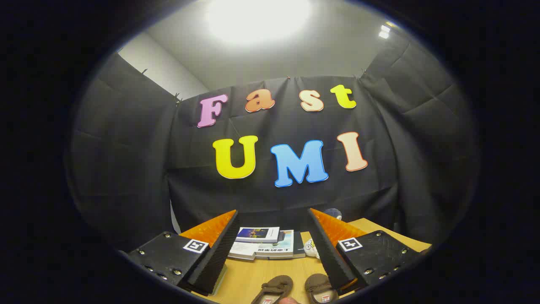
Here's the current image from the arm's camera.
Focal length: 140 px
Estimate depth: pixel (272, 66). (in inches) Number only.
80.0
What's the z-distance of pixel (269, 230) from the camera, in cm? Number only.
62.6
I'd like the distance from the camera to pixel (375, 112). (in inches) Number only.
34.5
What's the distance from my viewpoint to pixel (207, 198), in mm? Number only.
874
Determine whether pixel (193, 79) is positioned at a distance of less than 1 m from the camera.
no
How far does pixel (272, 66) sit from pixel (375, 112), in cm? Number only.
208.1
